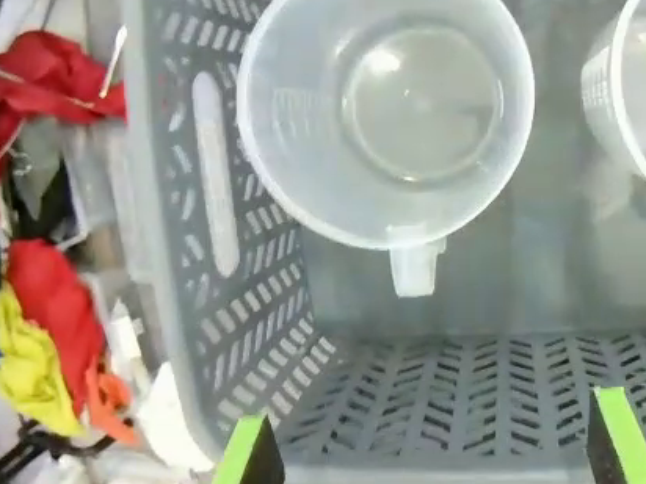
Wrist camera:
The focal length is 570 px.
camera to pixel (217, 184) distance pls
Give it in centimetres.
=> Maybe 23 cm.
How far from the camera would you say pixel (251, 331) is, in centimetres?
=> It's roughly 25 cm from the lens.
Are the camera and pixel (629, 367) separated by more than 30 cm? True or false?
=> False.
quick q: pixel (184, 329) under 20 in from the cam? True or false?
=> True.
